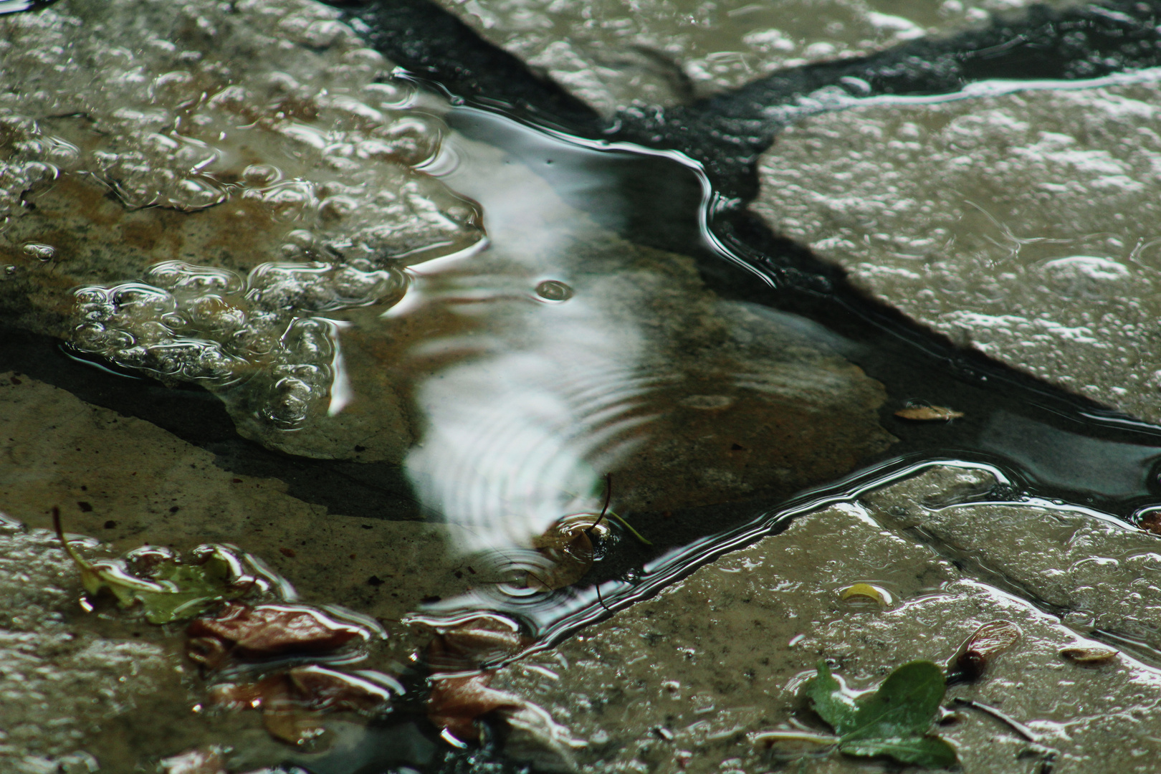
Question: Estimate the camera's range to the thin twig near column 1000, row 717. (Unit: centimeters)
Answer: 30.4 centimeters from the camera.

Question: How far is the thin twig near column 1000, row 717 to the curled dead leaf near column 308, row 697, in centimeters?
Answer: I'd say 18.3 centimeters.

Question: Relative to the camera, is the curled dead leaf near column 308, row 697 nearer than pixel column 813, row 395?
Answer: yes

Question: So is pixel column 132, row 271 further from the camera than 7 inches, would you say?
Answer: yes

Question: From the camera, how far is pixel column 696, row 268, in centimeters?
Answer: That's 45.1 centimeters.

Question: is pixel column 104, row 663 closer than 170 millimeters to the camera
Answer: no

